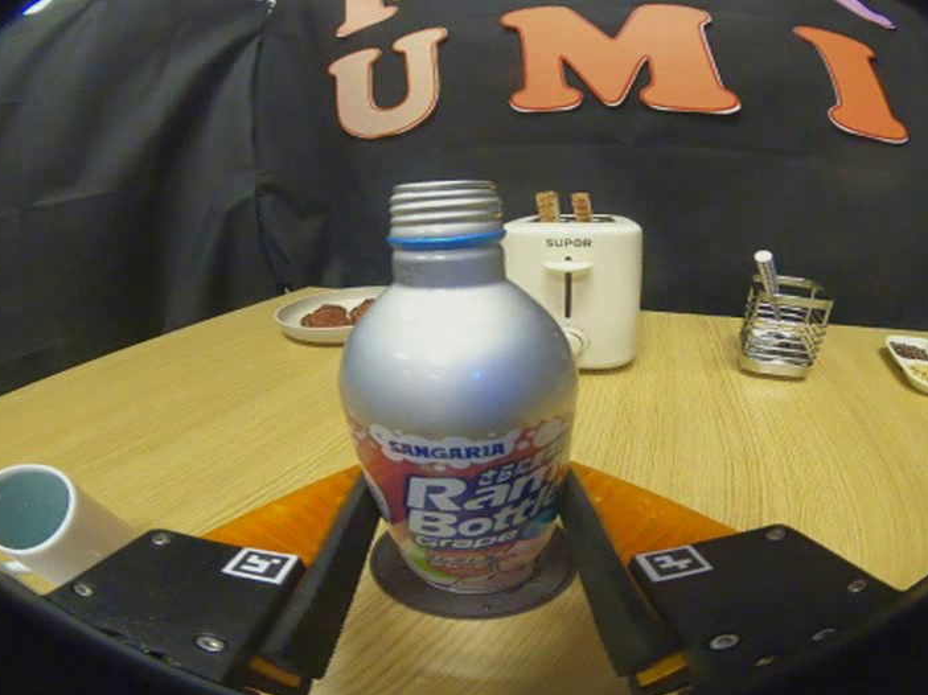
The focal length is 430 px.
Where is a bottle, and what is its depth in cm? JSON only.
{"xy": [456, 412], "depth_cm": 9.5}
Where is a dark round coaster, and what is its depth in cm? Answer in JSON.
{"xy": [472, 595], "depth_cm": 14.3}
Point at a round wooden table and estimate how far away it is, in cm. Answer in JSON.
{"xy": [789, 453], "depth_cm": 21.4}
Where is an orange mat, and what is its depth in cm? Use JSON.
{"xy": [657, 518], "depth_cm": 9.7}
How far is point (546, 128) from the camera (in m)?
0.60
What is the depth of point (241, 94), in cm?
70.8
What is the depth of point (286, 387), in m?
0.38
